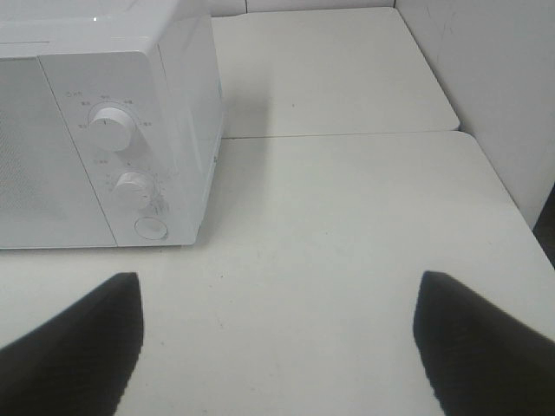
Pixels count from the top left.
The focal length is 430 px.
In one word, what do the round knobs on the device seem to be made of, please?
Plastic
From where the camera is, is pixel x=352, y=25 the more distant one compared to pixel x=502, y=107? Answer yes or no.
yes
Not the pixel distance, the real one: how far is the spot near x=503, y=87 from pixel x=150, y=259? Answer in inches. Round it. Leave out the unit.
20
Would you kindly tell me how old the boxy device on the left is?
I'm sorry, but the photo doesn't show how old the device is.
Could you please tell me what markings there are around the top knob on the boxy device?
There are small, faint printed markings spaced around the top knob.
